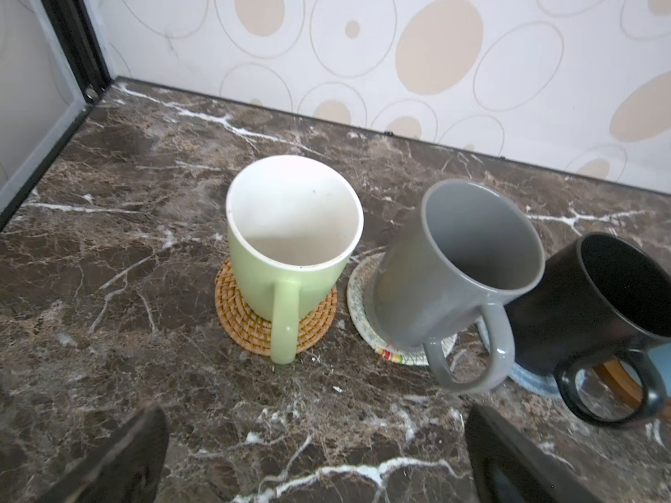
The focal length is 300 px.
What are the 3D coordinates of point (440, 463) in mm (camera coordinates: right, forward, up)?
(76, 230, -146)

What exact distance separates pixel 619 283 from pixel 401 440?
21.9 centimetres

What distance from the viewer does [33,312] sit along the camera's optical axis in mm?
211

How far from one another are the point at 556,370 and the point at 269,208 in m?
0.268

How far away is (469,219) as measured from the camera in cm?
23.2

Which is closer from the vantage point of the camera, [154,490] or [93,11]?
[154,490]

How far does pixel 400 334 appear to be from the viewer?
0.237 meters

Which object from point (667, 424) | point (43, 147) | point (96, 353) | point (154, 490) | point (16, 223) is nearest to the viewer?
point (154, 490)

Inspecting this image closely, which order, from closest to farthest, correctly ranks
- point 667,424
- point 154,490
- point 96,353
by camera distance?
point 154,490, point 96,353, point 667,424

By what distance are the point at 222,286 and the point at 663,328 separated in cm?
33.3

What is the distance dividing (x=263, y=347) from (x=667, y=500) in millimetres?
343

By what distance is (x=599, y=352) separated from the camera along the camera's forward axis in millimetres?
233

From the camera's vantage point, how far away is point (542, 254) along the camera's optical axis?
194 millimetres

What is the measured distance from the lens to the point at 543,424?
26.8 centimetres

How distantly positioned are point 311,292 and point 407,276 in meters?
0.065

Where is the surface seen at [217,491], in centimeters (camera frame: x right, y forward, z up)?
(-7.5, 18.7, -14.2)

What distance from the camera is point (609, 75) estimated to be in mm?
424

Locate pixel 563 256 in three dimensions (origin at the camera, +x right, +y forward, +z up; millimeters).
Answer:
(174, 245, -4)

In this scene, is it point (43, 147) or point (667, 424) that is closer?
point (667, 424)

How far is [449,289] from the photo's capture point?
0.181 meters

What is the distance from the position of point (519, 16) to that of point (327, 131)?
253 millimetres

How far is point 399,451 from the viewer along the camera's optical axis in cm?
22.7
